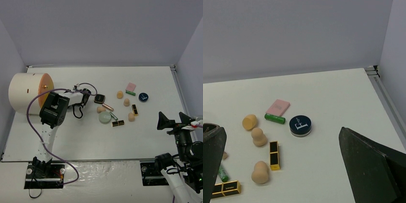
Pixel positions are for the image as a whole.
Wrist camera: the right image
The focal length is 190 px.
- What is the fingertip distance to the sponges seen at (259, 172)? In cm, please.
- 32.2 cm
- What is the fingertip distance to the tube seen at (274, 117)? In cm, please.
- 44.3 cm
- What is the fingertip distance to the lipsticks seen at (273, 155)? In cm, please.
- 34.9 cm
